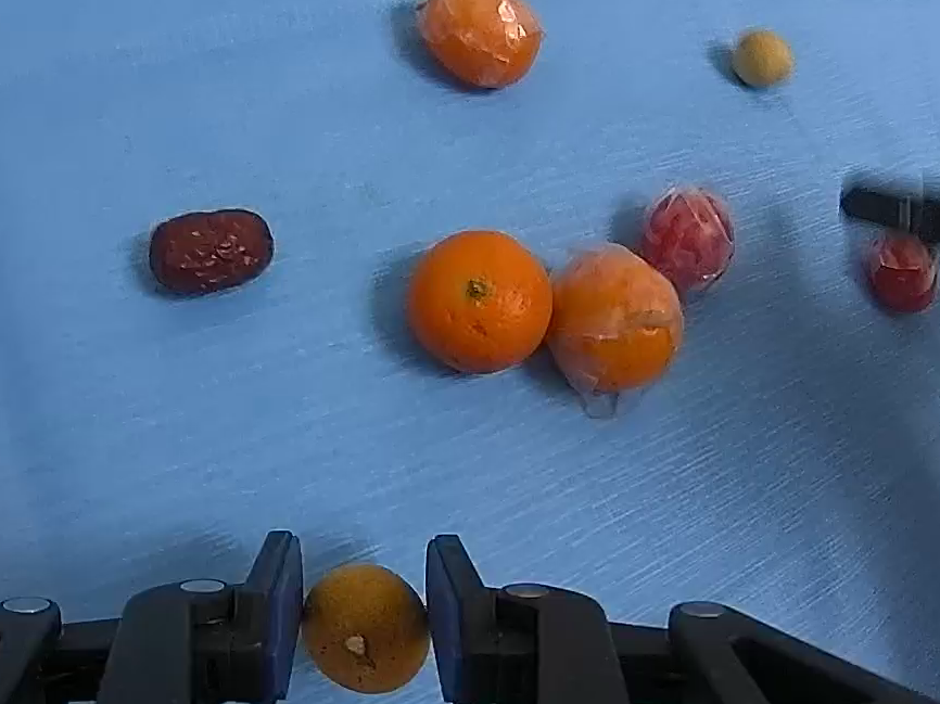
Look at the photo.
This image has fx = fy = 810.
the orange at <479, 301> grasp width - 37 mm
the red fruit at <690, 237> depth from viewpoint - 228 mm
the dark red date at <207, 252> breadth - 20 mm
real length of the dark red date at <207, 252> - 32 mm
